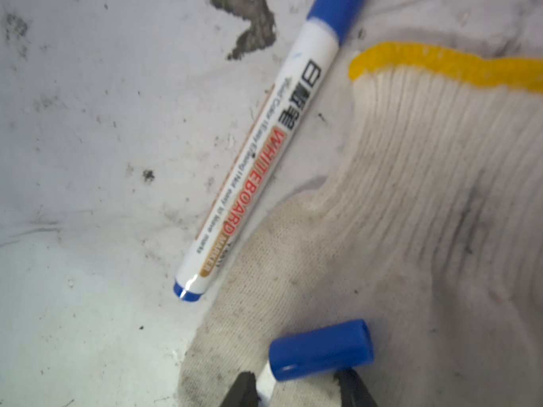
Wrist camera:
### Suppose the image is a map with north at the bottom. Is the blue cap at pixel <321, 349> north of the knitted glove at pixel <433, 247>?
yes

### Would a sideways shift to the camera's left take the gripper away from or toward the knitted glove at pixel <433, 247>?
away from

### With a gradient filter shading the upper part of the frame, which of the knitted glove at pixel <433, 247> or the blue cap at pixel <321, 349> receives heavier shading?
the knitted glove

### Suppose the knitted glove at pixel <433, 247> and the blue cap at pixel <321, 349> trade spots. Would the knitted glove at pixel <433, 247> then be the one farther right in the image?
no

